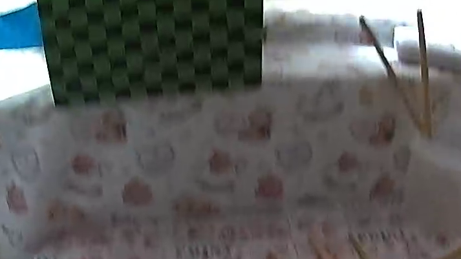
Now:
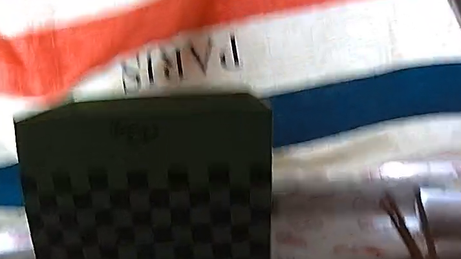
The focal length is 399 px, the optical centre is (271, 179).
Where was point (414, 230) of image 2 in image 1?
[391, 57]
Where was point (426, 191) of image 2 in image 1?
[403, 30]
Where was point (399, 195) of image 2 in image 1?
[377, 31]
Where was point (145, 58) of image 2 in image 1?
out of view
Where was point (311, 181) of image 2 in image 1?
[297, 14]
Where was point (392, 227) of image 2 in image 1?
[371, 55]
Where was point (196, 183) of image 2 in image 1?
out of view
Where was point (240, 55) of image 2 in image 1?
out of view
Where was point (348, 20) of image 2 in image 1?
out of view
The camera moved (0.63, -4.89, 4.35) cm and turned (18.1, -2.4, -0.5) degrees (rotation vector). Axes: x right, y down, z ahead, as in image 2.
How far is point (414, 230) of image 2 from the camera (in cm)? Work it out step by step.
Match in image 1: (391, 57)
Lens distortion: too large to triangulate
Estimated depth ≈ 37.6 cm
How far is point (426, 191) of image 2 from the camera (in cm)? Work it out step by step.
Match in image 1: (403, 30)
Lens distortion: too large to triangulate
Estimated depth ≈ 42.7 cm
